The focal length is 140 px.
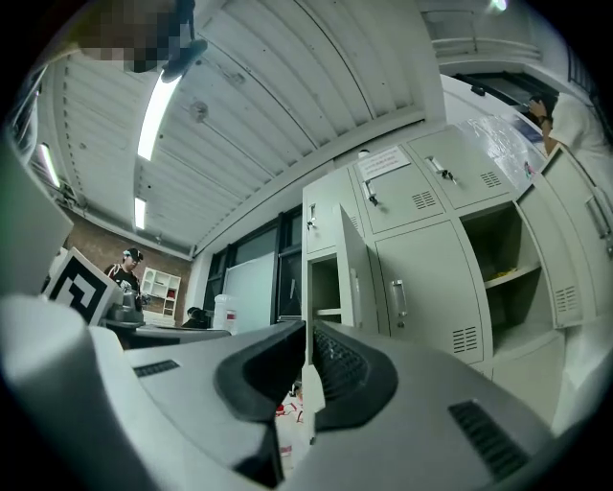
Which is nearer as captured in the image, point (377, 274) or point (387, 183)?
point (377, 274)

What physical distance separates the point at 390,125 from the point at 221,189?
2.476m

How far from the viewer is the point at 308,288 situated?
577 millimetres

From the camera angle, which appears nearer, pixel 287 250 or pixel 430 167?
pixel 430 167

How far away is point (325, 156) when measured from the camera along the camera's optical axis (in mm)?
1528

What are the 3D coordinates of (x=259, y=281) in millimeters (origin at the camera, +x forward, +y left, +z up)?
(2079, 737, -554)

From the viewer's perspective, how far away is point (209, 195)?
2.121 metres

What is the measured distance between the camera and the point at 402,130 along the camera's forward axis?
1.129 m

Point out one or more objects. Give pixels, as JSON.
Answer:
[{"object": "door", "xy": [356, 272]}]

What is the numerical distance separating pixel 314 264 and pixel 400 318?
1.328ft

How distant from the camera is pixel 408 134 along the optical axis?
1.071 m

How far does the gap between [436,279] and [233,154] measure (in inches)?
87.58

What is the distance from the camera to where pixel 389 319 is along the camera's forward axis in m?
0.365

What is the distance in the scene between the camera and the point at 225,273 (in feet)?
9.171

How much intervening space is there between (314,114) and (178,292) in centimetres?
494.4

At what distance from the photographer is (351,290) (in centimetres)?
22.5

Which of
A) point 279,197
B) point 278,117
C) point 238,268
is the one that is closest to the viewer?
point 278,117

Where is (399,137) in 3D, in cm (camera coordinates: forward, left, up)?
(112.4, -93.8, 109.4)
